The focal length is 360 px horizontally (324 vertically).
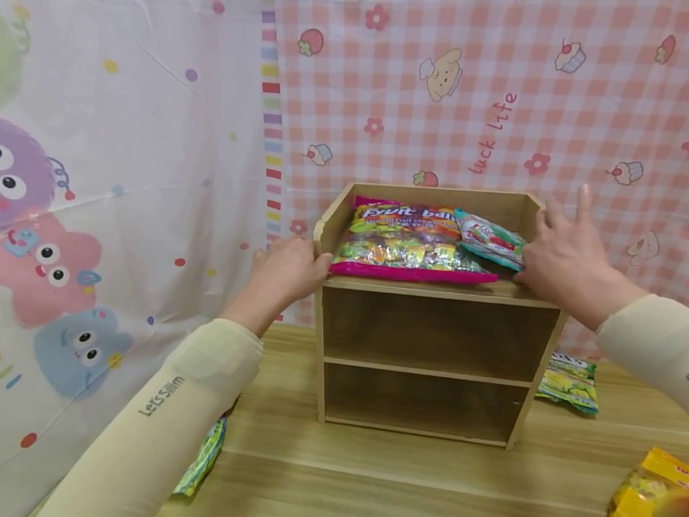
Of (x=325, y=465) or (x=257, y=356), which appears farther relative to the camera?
(x=325, y=465)

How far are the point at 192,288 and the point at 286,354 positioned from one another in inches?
9.86

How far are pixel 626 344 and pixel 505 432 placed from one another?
389mm

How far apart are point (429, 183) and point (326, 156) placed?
193 millimetres

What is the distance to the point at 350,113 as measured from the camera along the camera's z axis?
2.004 ft

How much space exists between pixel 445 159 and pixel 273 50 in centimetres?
34.1

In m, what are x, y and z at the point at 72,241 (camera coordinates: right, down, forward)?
(-0.401, -0.028, 0.548)

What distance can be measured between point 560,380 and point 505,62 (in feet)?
2.05

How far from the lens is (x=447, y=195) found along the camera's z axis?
0.64 metres

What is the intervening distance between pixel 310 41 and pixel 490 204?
41.6cm

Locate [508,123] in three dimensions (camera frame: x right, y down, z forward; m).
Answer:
(0.264, -0.240, 0.563)

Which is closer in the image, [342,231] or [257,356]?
[257,356]

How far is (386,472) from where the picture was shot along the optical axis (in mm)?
536

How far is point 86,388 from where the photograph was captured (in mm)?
581

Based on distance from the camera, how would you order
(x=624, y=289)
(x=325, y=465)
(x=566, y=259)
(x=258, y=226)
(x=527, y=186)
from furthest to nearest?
1. (x=258, y=226)
2. (x=527, y=186)
3. (x=325, y=465)
4. (x=566, y=259)
5. (x=624, y=289)

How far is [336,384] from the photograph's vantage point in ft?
2.20

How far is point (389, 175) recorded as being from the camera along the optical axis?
25.64 inches

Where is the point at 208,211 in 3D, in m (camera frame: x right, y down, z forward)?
(-0.273, -0.106, 0.738)

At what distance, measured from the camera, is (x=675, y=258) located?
1.996ft

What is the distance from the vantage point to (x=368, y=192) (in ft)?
2.17

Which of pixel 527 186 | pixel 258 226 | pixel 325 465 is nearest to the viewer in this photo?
pixel 325 465

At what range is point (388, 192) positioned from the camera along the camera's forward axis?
0.66 m

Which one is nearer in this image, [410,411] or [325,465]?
[325,465]
